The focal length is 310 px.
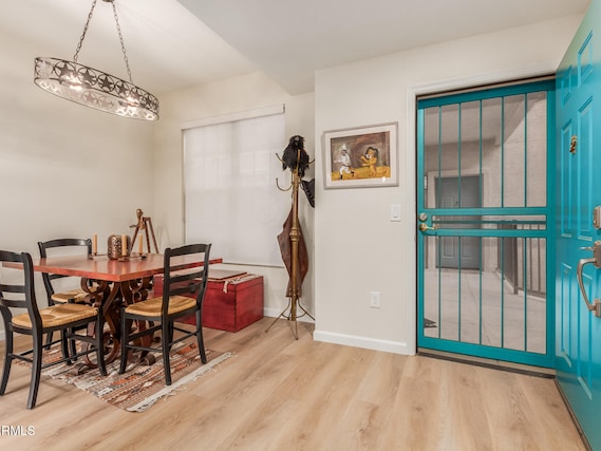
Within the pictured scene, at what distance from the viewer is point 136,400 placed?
1.85m

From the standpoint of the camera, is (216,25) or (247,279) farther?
(247,279)

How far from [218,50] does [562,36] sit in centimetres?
279

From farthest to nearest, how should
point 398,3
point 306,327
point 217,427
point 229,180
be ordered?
1. point 229,180
2. point 306,327
3. point 398,3
4. point 217,427

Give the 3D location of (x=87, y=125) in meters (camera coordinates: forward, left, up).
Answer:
(3.47, 2.40, 1.13)

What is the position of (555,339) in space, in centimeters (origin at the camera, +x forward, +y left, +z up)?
(214, -174, -78)

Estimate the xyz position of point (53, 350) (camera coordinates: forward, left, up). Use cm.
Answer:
(255, 205, -103)

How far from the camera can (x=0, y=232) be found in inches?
110

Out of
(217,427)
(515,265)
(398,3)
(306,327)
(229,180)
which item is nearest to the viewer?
(217,427)

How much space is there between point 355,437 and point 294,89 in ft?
9.83

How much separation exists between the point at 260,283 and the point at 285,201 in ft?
3.17

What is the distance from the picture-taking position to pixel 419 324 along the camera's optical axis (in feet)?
8.46

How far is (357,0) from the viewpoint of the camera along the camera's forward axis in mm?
1925

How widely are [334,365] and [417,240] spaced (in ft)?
3.94

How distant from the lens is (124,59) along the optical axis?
10.7 feet

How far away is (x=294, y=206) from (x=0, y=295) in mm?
2200

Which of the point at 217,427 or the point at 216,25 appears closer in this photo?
the point at 217,427

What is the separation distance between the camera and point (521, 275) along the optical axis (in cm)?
233

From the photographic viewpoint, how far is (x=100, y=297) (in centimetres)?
221

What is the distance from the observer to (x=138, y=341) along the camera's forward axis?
8.14ft

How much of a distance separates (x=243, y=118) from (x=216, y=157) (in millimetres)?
603

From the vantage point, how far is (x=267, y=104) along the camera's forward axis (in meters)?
3.51
